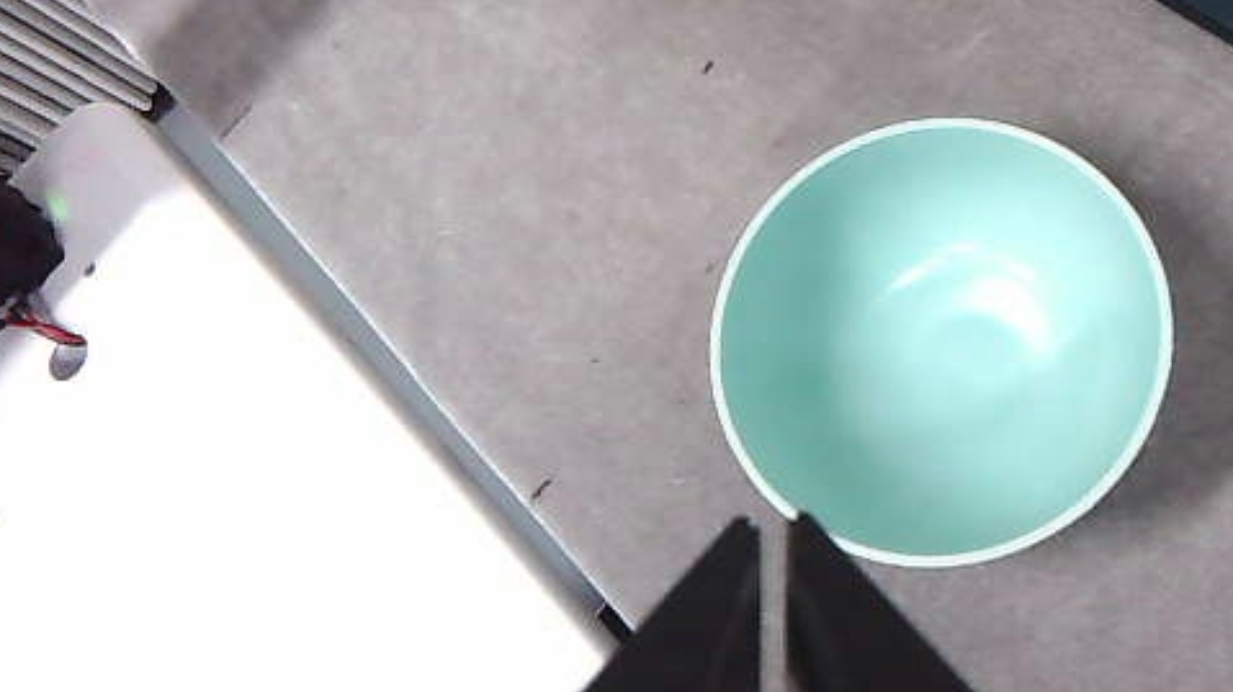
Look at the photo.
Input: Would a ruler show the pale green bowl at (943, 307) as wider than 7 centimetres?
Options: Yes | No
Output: Yes
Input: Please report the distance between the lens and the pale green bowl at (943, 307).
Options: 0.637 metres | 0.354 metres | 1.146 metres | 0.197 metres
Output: 0.354 metres
